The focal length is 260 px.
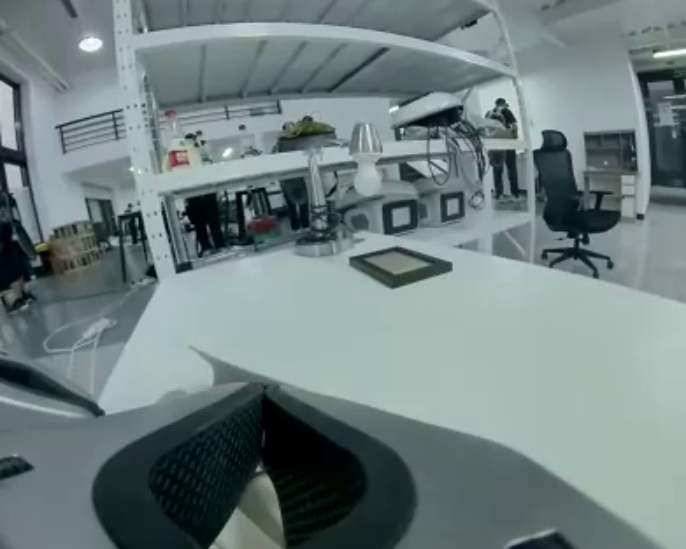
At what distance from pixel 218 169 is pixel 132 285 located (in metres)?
2.301

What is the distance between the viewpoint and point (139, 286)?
201.5 cm

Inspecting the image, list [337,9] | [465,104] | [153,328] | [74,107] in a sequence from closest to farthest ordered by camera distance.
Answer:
[153,328] < [337,9] < [465,104] < [74,107]

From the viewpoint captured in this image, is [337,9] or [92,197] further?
[92,197]

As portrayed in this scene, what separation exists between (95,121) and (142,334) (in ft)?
22.994

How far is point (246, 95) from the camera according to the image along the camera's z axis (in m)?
1.058

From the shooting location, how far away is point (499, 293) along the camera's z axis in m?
0.344

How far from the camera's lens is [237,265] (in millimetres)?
613

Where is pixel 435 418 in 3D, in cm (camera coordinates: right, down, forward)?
(6.9, 10.0, 18.1)

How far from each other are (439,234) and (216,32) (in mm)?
1165

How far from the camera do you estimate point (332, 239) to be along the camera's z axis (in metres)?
0.631

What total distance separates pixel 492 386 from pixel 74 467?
0.247 m

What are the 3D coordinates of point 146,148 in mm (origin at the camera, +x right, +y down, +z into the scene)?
(-477, -320, 493)

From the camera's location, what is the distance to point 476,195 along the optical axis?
113.6 centimetres

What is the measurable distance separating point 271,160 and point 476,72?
4.310 feet

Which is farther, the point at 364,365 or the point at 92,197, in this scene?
the point at 92,197

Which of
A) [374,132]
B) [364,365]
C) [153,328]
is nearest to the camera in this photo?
[364,365]

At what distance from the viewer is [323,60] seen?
894 millimetres

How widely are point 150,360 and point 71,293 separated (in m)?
3.267

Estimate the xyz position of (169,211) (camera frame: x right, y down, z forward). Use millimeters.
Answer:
(-779, -286, 1002)

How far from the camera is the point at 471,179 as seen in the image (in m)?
1.110

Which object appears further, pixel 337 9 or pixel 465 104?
pixel 465 104

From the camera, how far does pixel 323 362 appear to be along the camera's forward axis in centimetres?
24.9
